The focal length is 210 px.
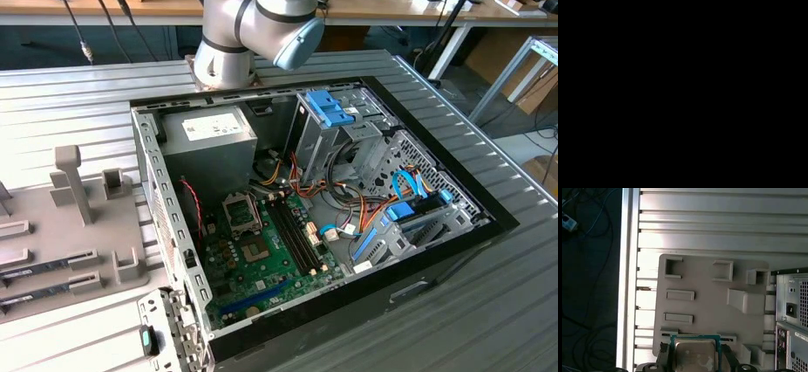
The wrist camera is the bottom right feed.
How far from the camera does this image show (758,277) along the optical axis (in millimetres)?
403

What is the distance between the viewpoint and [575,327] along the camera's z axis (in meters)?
1.250

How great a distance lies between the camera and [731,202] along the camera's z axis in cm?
41.8

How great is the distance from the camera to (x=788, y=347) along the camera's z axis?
35.6 centimetres

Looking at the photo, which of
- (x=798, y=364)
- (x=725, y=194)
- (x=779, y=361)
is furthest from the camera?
(x=725, y=194)

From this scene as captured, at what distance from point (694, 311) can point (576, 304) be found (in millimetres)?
1084

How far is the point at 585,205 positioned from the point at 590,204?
33 mm

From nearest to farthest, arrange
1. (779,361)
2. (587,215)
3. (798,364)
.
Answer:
(798,364) → (779,361) → (587,215)

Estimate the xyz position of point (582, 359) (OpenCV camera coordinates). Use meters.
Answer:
(-0.635, 0.495, 1.258)

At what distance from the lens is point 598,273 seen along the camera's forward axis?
1246 mm

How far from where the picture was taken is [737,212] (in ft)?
1.373

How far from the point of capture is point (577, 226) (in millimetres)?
1244

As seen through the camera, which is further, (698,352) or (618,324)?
(618,324)

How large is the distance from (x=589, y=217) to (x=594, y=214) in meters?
0.035

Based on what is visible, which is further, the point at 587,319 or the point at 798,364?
the point at 587,319

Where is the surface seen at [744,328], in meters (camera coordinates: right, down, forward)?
(0.118, 0.096, 0.413)

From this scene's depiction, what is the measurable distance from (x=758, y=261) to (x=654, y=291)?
219 millimetres

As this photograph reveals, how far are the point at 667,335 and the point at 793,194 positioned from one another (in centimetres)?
38.2

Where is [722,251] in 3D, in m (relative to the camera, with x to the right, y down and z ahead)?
(0.077, -0.059, 0.419)

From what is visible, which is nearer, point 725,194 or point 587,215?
point 725,194

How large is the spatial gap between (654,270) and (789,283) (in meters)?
0.263

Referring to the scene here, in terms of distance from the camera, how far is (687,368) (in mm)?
151

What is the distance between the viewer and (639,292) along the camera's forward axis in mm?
421
